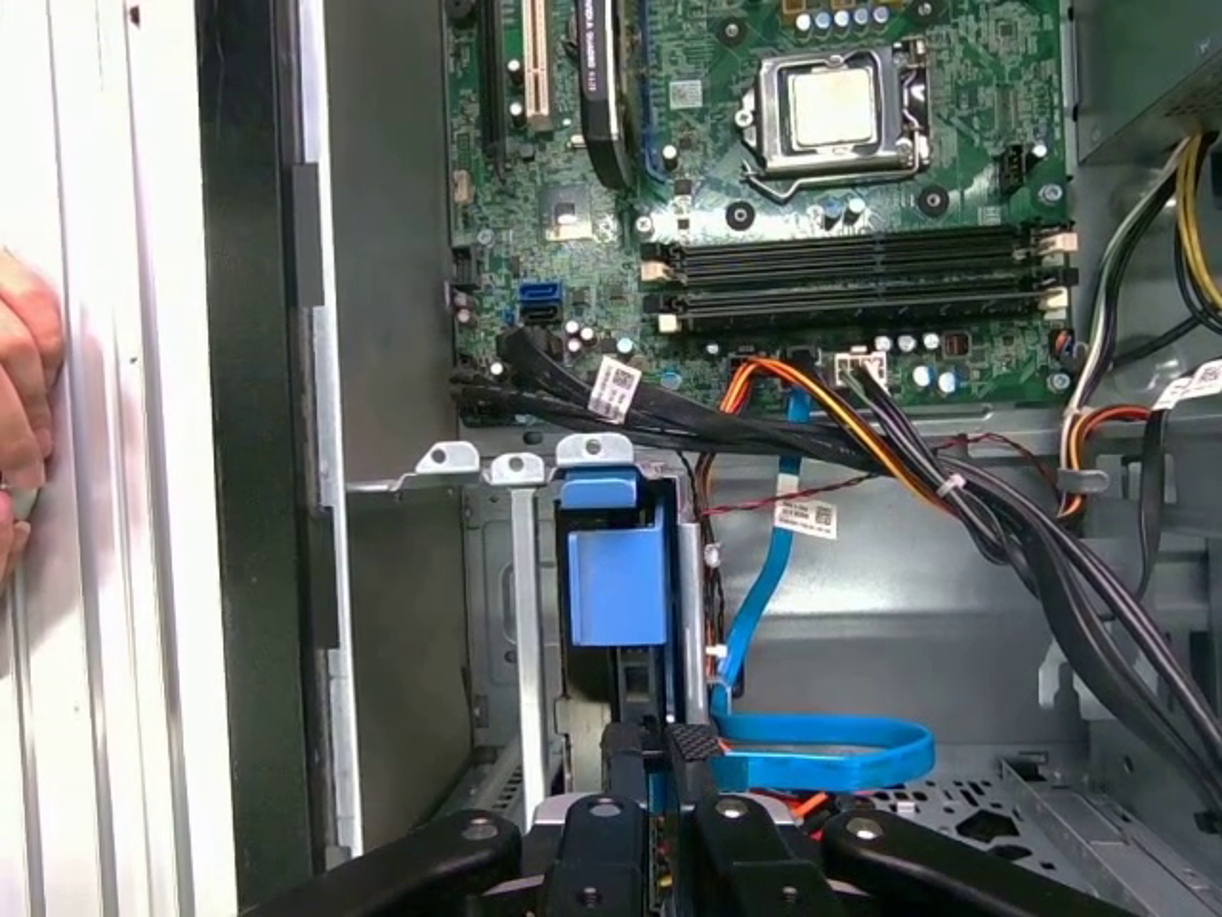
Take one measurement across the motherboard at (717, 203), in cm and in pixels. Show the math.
True size: about 24.5 cm
Endpoints: (451, 203), (1068, 203)
Apparent size = 1068 - 451 = 617 px
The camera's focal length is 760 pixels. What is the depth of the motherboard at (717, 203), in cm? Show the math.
Depth = focal length * true size / apparent size = 760 * 24.5 / 617 = 30.2 cm
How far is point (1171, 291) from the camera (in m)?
0.291
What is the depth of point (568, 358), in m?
0.310
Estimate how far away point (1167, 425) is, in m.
0.226
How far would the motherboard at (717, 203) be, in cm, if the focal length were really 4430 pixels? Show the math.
Depth = focal length * true size / apparent size = 4430 * 24.5 / 617 = 175.9 cm
